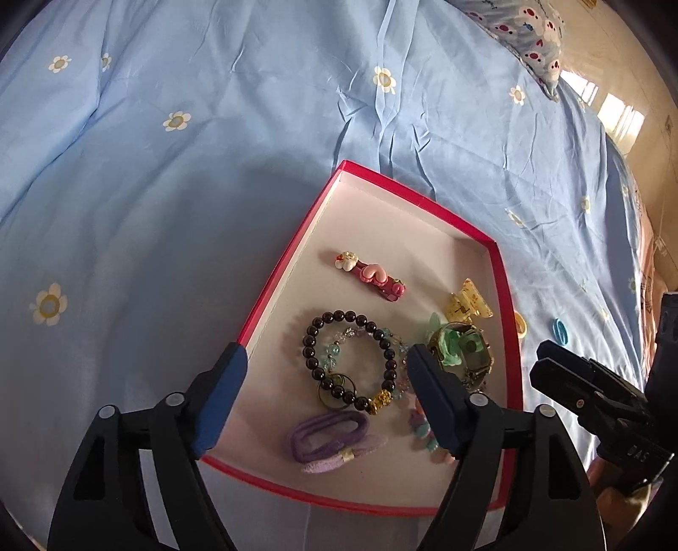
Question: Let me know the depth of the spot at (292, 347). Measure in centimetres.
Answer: About 15.7 cm.

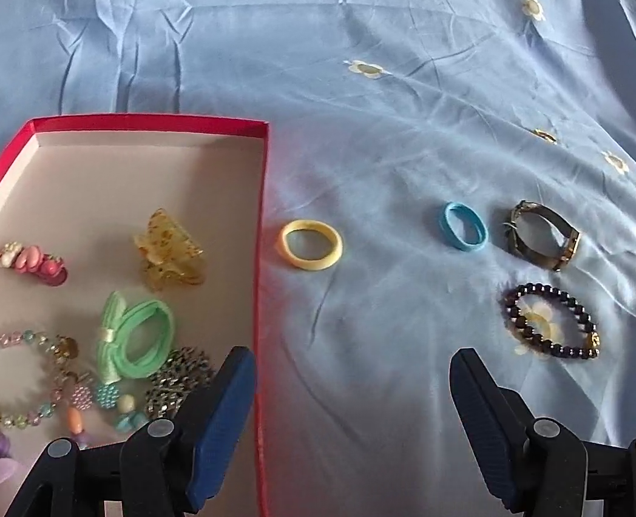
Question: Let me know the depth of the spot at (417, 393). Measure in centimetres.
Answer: About 17.5 cm.

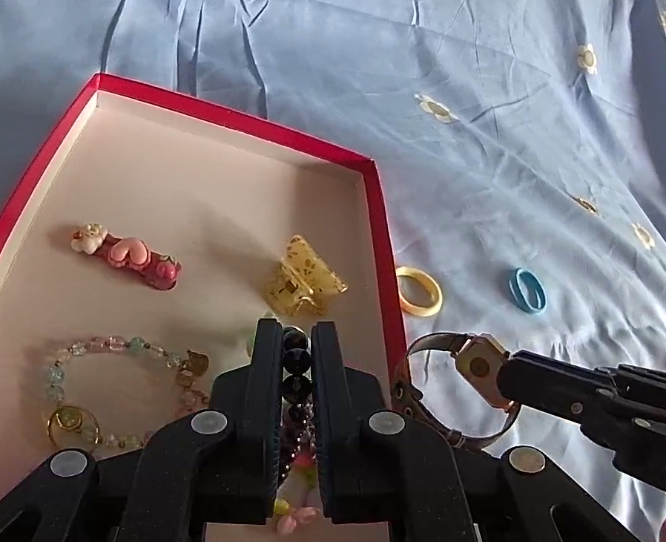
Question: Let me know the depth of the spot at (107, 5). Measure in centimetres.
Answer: About 32.1 cm.

